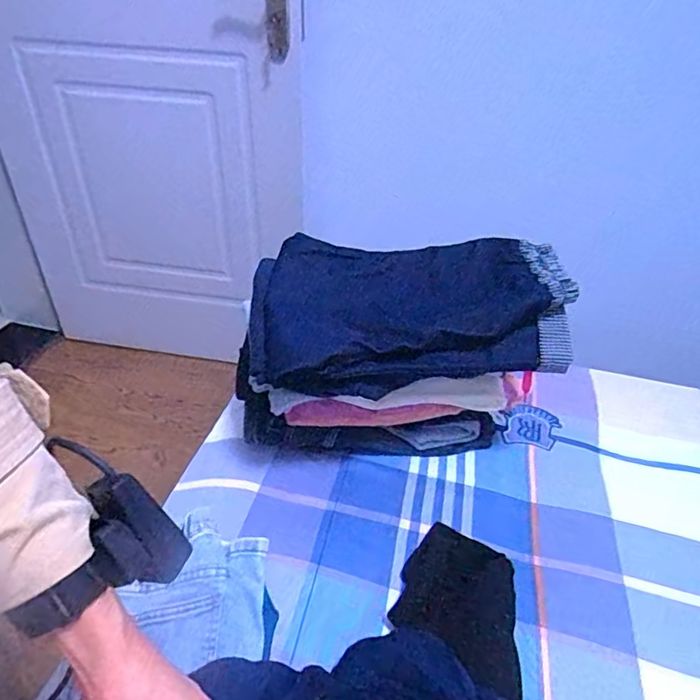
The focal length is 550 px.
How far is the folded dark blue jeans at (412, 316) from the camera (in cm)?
67.1
